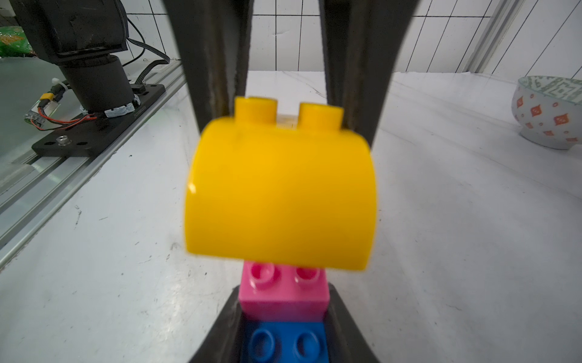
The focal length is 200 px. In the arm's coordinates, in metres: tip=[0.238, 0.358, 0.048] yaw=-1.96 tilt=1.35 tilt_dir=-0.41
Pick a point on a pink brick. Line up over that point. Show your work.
Pink brick: pixel (284, 291)
Spot straight below the gripper: (279, 323)
Gap right in the image ≈ -0.002 m
Gap up in the image ≈ -0.011 m, after correcting for the viewing angle (in raw pixels, the point is above the landing spot)
Image right, in the arm's axes = (cos(yaw), sin(yaw)) = (cos(-1.96), sin(-1.96)) = (-0.379, -0.925)
Image up, in the arm's axes = (-sin(yaw), cos(yaw)) = (0.925, -0.379)
Move = gap right * image right + gap up * image up = -0.002 * (-0.379, -0.925) + (-0.011) * (0.925, -0.379) = (-0.009, 0.006) m
Target = tip + move = (0.238, 0.358) + (-0.009, 0.006) = (0.229, 0.364) m
Length of the move = sqrt((-0.009)^2 + 0.006^2) = 0.011 m
Lined up before moving (within 0.02 m)? 0.011 < 0.02, so yes
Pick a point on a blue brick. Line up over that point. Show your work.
Blue brick: pixel (284, 342)
Spot straight below the gripper: (279, 323)
Gap right in the image ≈ -0.001 m
Gap up in the image ≈ -0.020 m
Image right, in the arm's axes = (cos(yaw), sin(yaw)) = (cos(-1.96), sin(-1.96)) = (-0.379, -0.925)
Image up, in the arm's axes = (-sin(yaw), cos(yaw)) = (0.925, -0.379)
Move = gap right * image right + gap up * image up = -0.001 * (-0.379, -0.925) + (-0.020) * (0.925, -0.379) = (-0.018, 0.009) m
Target = tip + move = (0.238, 0.358) + (-0.018, 0.009) = (0.220, 0.367) m
Length of the move = sqrt((-0.018)^2 + 0.009^2) = 0.02012 m
Lined up before moving (within 0.02 m)? 0.02012 >= 0.02, so no
